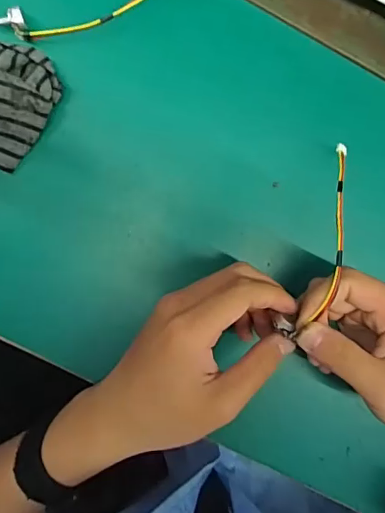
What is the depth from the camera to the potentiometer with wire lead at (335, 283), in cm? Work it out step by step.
Edge pixels: (347, 148), (282, 334)
Physical size across the line of sight ≈ 12.8 cm
Size in pixels = √((347 − 282)² + (334 − 148)²) = 197 px
Focal length ≈ 470 px
Distance from the camera = focal length × physical size / size in pixels = 470 × 12.8 / 197 = 30.5 cm
